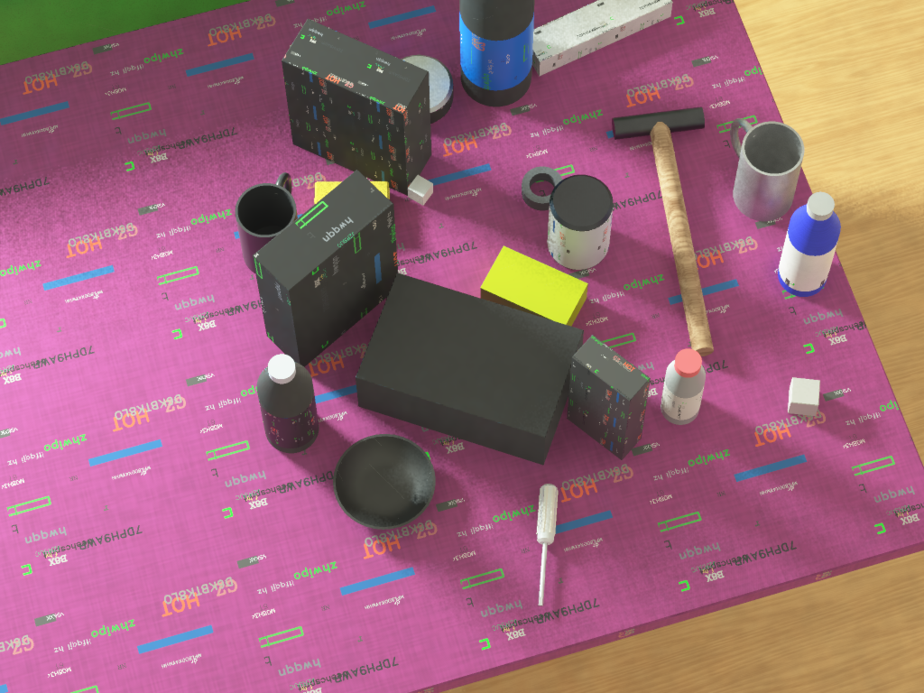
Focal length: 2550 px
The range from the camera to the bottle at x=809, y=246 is 2.91 meters.
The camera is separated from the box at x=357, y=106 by 2.94 meters.
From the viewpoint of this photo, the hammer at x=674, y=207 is 3.05 meters away.
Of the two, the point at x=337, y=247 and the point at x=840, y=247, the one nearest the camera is the point at x=337, y=247.
